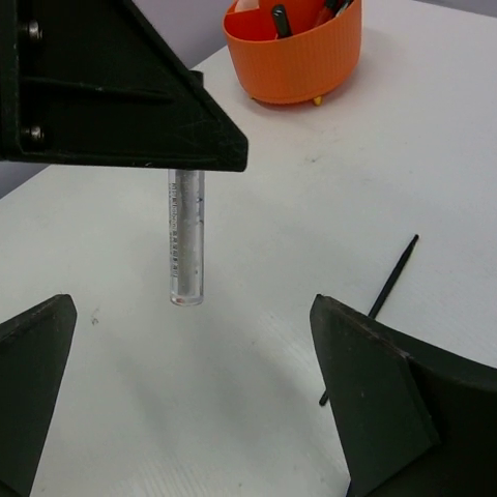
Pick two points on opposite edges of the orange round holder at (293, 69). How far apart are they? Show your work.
True size ~ 14.1 cm
Edges: (230, 52), (359, 52)
Apparent size = 359 - 230 = 129 px
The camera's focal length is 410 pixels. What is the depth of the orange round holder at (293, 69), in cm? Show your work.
Depth = focal length * true size / apparent size = 410 * 14.1 / 129 = 44.8 cm
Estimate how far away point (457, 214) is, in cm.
33.4
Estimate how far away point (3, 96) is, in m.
0.11
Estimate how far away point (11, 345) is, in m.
0.10
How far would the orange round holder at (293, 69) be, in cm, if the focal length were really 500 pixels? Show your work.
Depth = focal length * true size / apparent size = 500 * 14.1 / 129 = 54.7 cm
